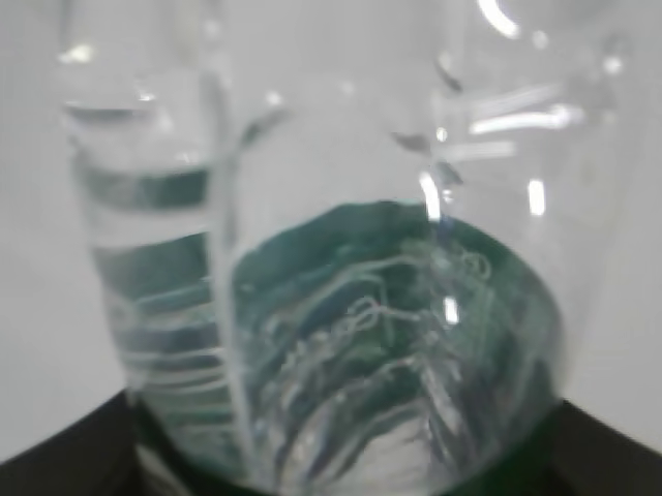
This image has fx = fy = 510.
[INFO] the point at (593,358) vs the point at (139,456) nearer: point at (139,456)
[INFO] the point at (47,23) z-depth (meters): 0.278
[INFO] depth to the point at (104,362) (meters): 0.340
[INFO] line length the point at (104,362) to the point at (139,456) (meters): 0.307
[INFO] depth at the point at (633,382) (meters): 0.328
